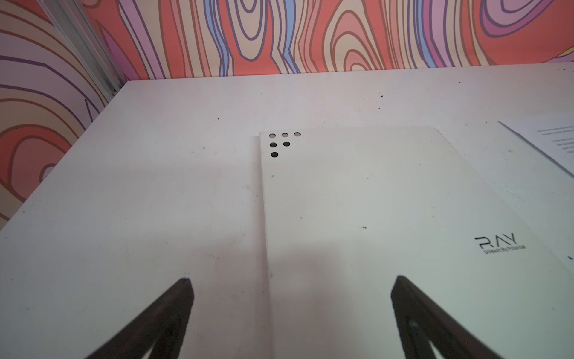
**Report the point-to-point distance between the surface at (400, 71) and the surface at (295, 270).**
39.5 centimetres

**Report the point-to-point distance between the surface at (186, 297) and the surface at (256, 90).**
31.2 centimetres

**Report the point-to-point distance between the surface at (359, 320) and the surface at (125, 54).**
51.8 centimetres

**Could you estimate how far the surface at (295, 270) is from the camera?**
16.0 centimetres

